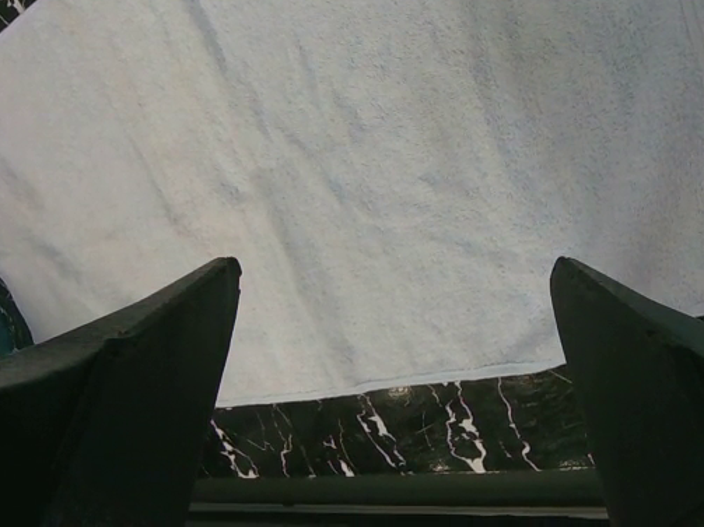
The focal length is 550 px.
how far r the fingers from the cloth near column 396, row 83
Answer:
Around 16.5 cm to the cloth near column 396, row 83.
